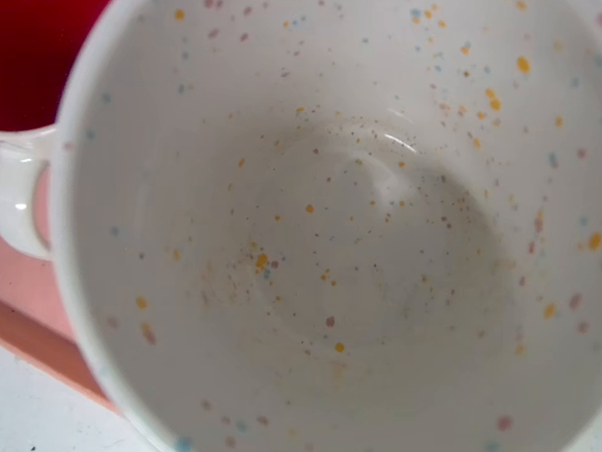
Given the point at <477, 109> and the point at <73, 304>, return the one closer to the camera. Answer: The point at <73, 304>.
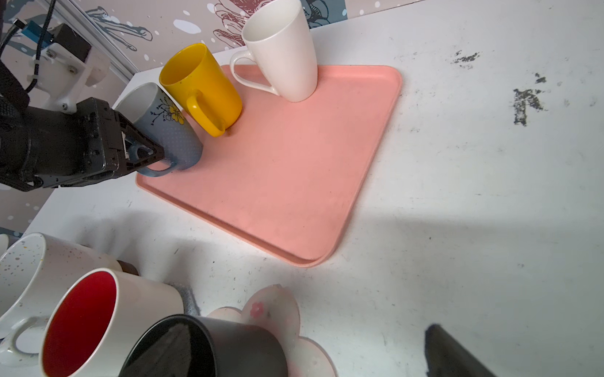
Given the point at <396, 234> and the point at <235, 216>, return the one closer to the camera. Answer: The point at <396, 234>.
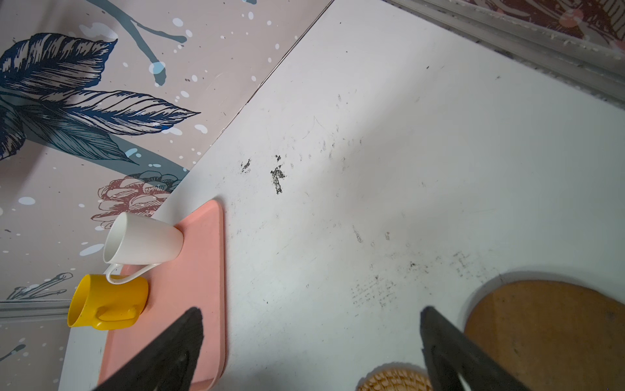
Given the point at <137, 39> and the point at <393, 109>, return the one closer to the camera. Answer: The point at <393, 109>.
